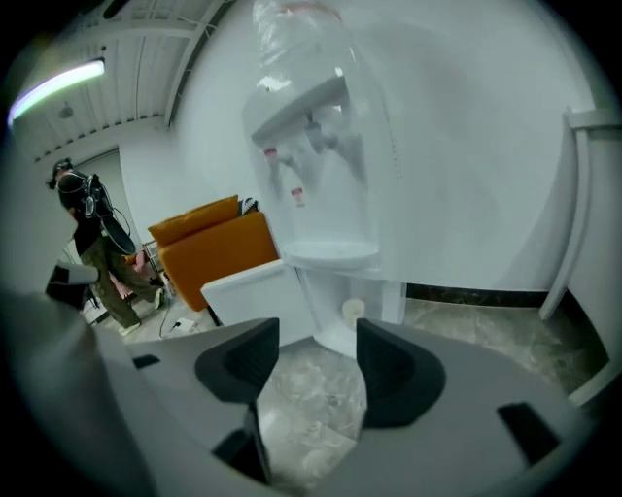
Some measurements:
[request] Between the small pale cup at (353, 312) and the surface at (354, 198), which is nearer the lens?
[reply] surface at (354, 198)
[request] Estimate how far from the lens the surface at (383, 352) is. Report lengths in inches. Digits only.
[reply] 2.6
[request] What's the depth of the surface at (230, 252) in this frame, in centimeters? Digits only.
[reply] 82.4
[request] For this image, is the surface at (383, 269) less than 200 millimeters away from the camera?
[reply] no
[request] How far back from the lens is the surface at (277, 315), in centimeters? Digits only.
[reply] 47.8
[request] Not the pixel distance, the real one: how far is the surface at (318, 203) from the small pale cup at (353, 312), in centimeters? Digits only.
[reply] 42.4
